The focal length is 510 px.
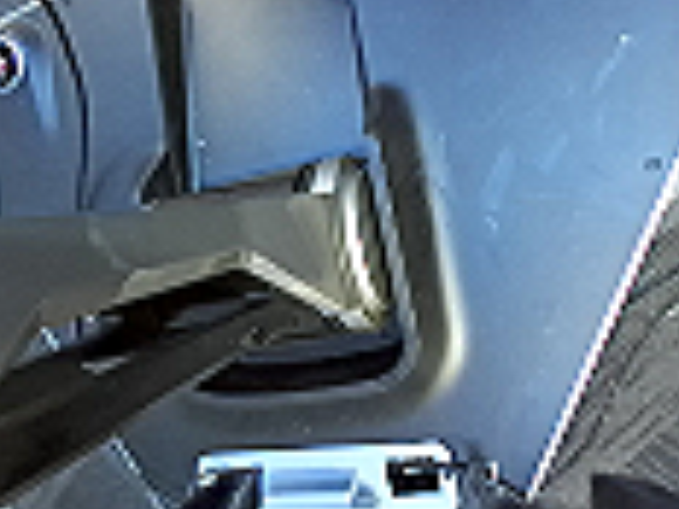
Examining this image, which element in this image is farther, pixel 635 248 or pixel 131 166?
pixel 131 166

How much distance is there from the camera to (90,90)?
495mm

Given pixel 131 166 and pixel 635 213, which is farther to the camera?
pixel 131 166

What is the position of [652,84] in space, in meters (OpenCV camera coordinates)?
(0.216, -0.117, 0.346)

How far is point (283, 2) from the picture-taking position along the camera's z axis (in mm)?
473

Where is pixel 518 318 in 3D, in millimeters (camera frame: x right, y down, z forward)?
(134, 48, 381)

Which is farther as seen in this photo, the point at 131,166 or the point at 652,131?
the point at 131,166

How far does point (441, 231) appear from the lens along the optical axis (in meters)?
0.397

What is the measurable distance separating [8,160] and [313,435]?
0.425 meters

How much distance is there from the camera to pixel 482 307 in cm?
38.9

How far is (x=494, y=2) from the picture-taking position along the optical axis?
37.9 centimetres

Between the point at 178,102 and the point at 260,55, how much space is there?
92mm

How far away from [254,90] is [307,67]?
56 millimetres

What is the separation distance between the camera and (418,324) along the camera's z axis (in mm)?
402

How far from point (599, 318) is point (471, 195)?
127 mm

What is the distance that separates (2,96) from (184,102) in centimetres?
20.7

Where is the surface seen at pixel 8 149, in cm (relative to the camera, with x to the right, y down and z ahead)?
(-34.7, -11.1, 54.0)

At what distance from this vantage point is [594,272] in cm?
36.1

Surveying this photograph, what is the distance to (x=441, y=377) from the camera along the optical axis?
39.9cm

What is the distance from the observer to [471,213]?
15.32 inches

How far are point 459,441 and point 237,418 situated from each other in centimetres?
20.1
